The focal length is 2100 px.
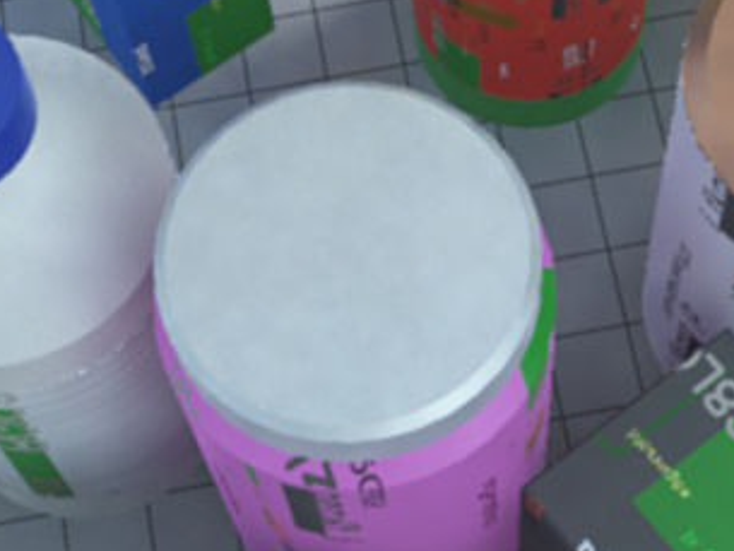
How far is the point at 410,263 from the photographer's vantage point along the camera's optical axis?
34.0 cm

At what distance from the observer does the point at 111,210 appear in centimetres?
37.1

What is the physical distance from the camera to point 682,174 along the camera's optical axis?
0.386m

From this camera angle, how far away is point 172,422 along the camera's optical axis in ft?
1.440

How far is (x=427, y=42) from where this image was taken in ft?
1.600

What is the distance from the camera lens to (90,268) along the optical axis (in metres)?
0.370

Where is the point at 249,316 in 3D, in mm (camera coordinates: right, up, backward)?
(-19, -7, -339)

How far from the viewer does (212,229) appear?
345 millimetres

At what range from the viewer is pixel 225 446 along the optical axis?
352 millimetres

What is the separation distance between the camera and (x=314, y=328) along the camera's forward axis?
33.7 centimetres
